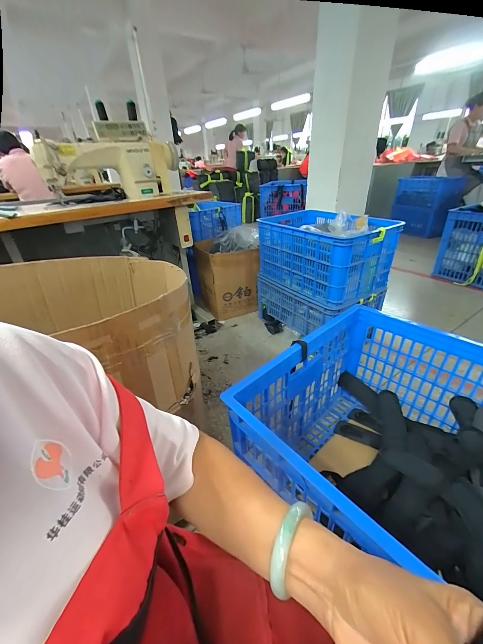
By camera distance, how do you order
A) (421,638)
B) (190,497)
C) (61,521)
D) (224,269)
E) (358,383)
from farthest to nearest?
(224,269), (358,383), (190,497), (61,521), (421,638)

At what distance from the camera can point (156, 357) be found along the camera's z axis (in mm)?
553

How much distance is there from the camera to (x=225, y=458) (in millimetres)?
316

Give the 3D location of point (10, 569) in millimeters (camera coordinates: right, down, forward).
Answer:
(-125, 134, 144)

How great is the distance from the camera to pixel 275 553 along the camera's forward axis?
0.222 meters

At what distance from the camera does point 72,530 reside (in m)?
0.169

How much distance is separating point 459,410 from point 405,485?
26.7 cm

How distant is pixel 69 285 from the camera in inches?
35.60

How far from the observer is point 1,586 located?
140 mm

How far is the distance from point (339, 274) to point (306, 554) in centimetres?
100.1

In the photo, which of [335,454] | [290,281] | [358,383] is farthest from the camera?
[290,281]

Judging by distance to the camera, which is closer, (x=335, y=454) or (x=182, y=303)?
(x=182, y=303)

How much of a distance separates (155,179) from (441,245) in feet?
6.695

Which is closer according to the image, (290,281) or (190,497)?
(190,497)

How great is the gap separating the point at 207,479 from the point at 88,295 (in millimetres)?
845

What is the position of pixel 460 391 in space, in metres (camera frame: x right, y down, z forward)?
(0.633, 0.202, 0.765)

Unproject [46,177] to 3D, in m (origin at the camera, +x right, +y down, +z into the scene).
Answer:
(-0.754, -0.558, 1.024)

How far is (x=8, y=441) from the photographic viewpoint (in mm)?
161

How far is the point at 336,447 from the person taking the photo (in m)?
0.905

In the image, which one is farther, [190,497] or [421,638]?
[190,497]

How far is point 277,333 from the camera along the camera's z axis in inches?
58.80

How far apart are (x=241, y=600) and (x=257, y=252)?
1.470 m

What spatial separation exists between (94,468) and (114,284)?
830 millimetres
